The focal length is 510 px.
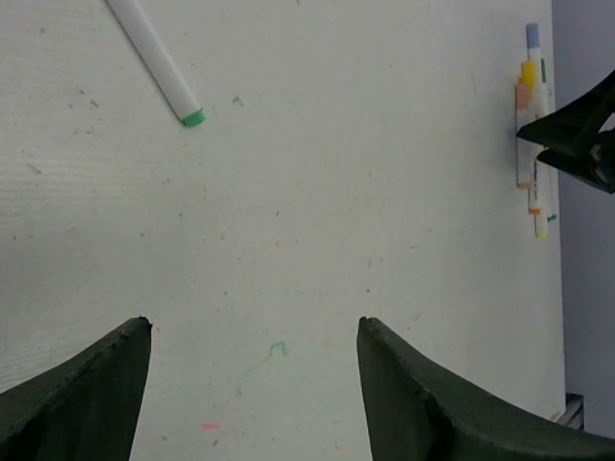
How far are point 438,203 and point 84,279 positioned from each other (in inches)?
12.76

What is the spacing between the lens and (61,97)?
21.0cm

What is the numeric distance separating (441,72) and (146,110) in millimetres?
310

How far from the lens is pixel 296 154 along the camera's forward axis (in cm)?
31.9

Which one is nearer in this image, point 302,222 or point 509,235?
point 302,222

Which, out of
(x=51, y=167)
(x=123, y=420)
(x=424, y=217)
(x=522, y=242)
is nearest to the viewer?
(x=123, y=420)

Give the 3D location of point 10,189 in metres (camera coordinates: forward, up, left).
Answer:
(0.195, 0.016, 0.118)

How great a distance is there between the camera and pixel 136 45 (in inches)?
9.25

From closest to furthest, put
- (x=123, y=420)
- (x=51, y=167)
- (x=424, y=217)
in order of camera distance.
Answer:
1. (x=123, y=420)
2. (x=51, y=167)
3. (x=424, y=217)

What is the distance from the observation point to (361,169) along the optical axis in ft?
1.210

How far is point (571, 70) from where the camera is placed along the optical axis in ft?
2.395

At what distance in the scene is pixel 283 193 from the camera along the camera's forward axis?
12.16 inches

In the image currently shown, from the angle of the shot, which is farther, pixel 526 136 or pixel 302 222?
pixel 526 136

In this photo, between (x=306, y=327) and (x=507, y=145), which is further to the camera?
(x=507, y=145)

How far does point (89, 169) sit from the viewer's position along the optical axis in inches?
8.62

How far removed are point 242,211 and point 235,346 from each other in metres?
0.076

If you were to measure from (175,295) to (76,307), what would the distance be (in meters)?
0.050

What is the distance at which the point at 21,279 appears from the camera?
7.74 inches

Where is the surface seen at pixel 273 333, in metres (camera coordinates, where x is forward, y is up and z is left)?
(0.301, -0.062, 0.021)

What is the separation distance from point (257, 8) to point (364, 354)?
0.764ft

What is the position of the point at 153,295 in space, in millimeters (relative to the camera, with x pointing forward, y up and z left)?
(241, -31, 75)

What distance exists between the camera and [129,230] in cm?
23.2

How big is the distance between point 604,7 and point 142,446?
784 millimetres
